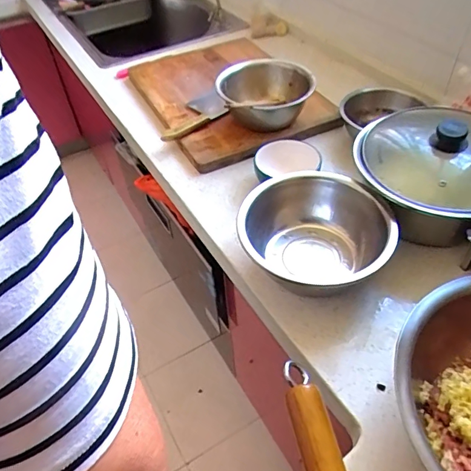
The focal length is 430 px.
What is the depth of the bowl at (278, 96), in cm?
84.5
